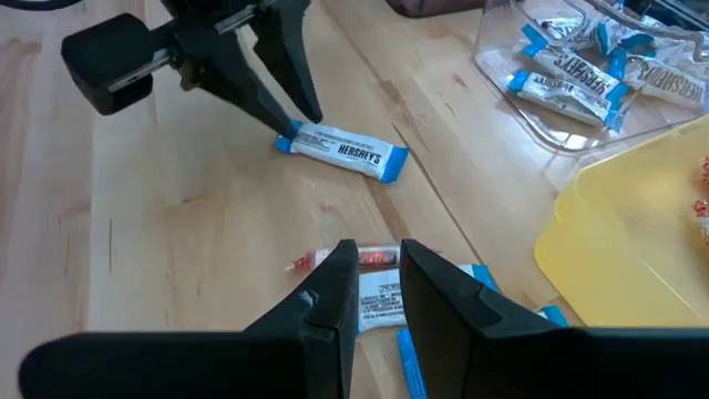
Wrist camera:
Is it the case that the point at 64,77 is closer to the camera than the point at 224,278? Reply YES or NO. -> NO
Quick one: depth of the pinkish stick at 372,259 (cm)? -> 21 centimeters
What's the depth of the point at 423,30 in this frame (cm)? -> 38 centimeters
Depth reading at the point at 502,205 (cm)? -> 25 centimeters
Based on this photo, what's the distance between the point at 64,77 and the pinkish stick at 372,259 (cm)? -> 31 centimeters
